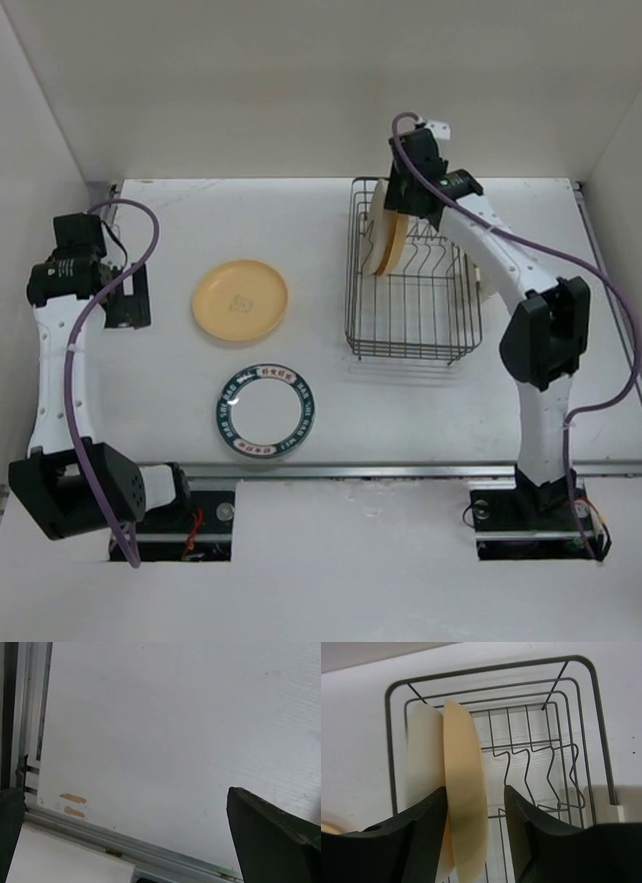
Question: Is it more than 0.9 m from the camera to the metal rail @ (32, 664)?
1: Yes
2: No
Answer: 2

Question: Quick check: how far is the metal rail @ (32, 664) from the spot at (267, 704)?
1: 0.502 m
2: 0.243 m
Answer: 2

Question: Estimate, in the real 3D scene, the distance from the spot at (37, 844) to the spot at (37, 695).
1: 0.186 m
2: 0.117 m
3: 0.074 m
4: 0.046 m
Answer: 1

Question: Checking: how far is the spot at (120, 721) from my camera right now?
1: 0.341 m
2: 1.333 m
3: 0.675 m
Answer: 1

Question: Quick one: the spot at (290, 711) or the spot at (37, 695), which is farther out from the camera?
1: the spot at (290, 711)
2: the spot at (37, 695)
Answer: 2

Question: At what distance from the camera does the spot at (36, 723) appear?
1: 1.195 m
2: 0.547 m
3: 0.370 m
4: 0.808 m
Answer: 3

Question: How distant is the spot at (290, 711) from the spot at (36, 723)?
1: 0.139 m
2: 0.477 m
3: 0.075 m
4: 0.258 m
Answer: 4

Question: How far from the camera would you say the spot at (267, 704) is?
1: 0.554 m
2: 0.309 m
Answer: 2

